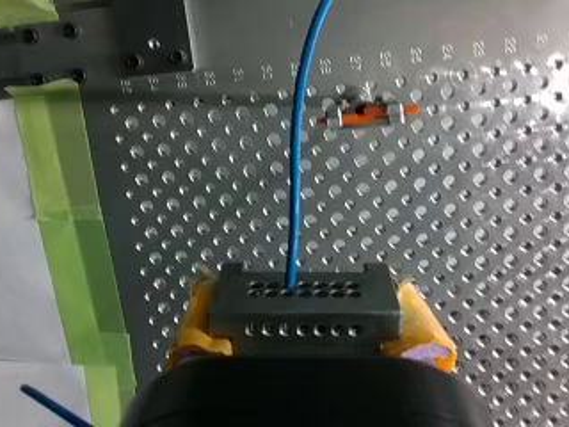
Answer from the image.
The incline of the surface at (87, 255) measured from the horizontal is 0°.
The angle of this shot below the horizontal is 76°.
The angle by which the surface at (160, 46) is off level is 5°.
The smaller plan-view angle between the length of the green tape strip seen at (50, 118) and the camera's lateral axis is 83°.
